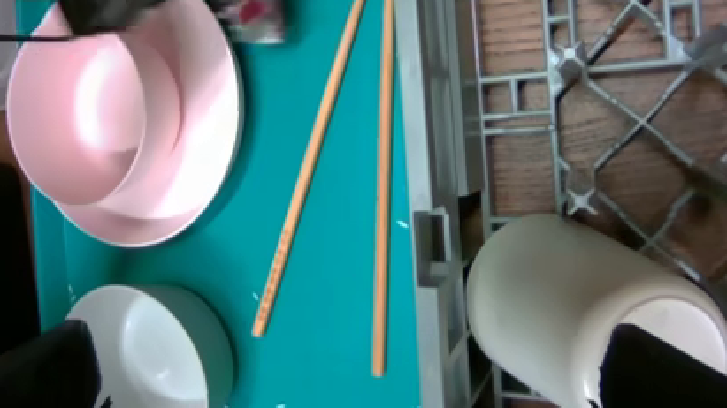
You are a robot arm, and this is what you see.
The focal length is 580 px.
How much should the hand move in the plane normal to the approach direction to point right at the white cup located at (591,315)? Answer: right 7.8 centimeters / down 5.4 centimeters
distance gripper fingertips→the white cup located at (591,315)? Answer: roughly 11.9 centimeters
